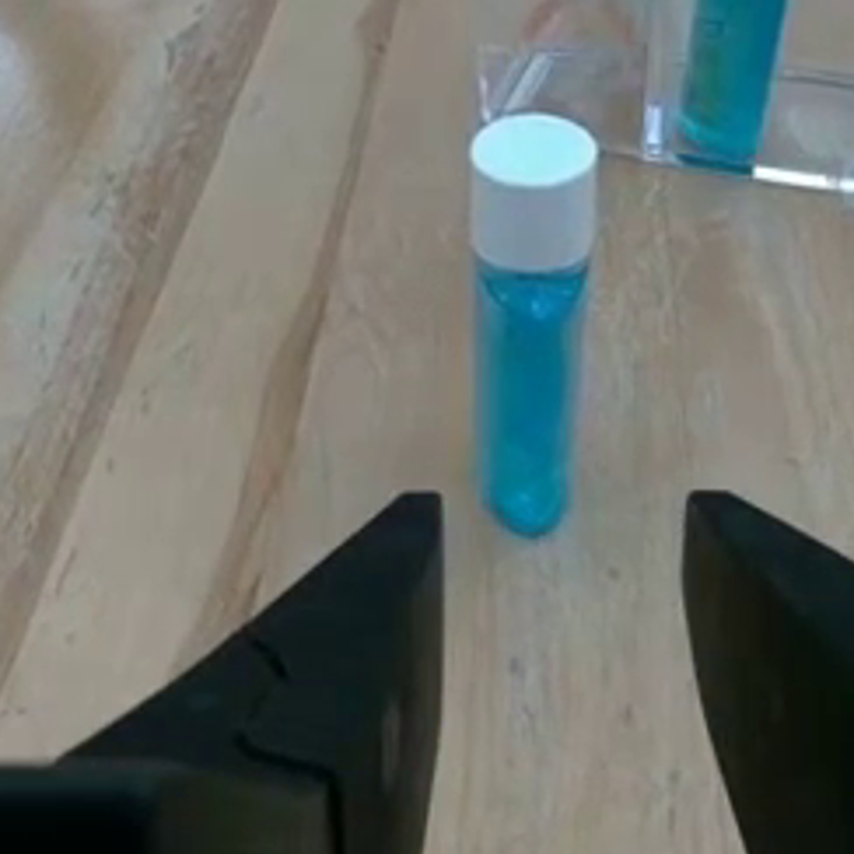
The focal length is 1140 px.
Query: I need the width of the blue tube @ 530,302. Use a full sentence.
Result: The blue tube @ 530,302 is approximately 1.8 centimetres in width.
